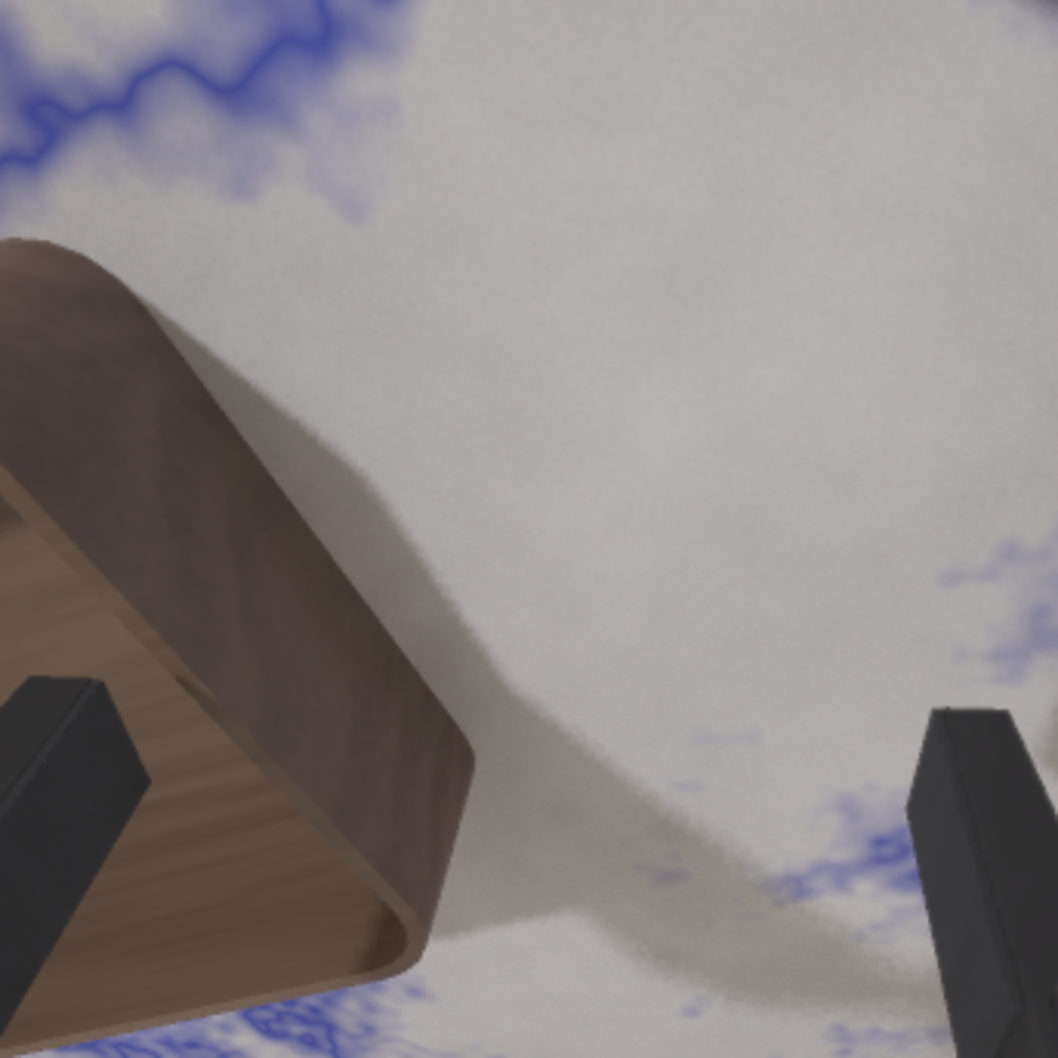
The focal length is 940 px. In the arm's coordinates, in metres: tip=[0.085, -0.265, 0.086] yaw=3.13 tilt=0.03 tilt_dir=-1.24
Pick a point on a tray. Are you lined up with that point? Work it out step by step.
Tray: at (205, 603)
Going straight down, the gripper lands at: (566, 548)
Error right in the picture ≈ -0.038 m
Error up in the picture ≈ 0.008 m (measured in the arm's xy plane; from this camera angle, the point appears below the landing spot)
Picture right, in the arm's axes = (cos(yaw), sin(yaw)) = (cos(3.13), sin(3.13)) = (-1.000, 0.012)
Picture up, in the arm's axes = (-sin(yaw), cos(yaw)) = (-0.012, -1.000)
Move = error right × picture right + error up × picture up = -0.038 × (-1.000, 0.012) + 0.008 × (-0.012, -1.000) = (0.038, -0.008) m
Target = tip + move = (0.085, -0.265) + (0.038, -0.008) = (0.123, -0.273) m
Length of the move = √(0.038² + (-0.008)²) = 0.039 m
Lined up (within 0.02 m)? 0.039 ≥ 0.02, so no
